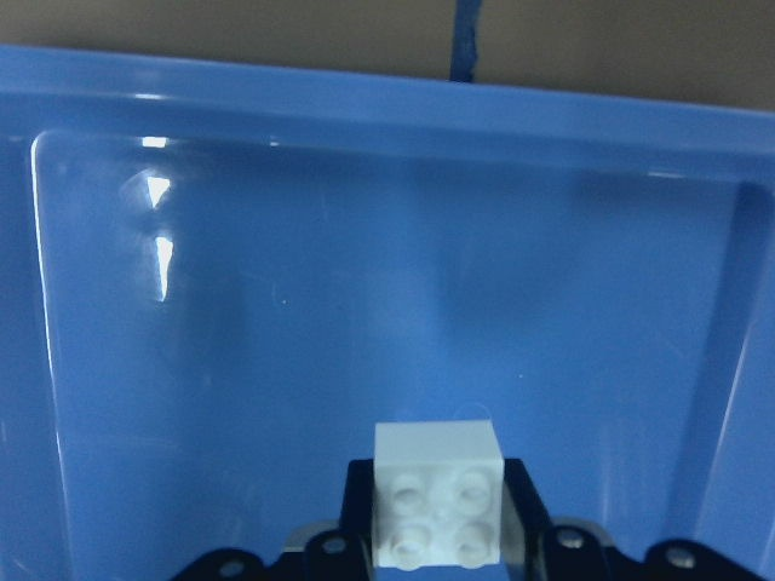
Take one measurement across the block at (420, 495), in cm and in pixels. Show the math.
Actual size ≈ 3.1 cm
Opposite edges: (375, 495), (500, 495)
Apparent size = 500 - 375 = 125 px
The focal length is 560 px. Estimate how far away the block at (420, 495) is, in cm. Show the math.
Distance from the camera = focal length × actual size / apparent size = 560 × 3.1 / 125 = 13.9 cm
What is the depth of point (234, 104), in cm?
17.2
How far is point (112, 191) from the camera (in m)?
0.204
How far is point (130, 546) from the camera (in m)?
0.248
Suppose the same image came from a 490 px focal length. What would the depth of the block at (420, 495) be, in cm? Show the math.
Distance from the camera = focal length × actual size / apparent size = 490 × 3.1 / 125 = 12.2 cm
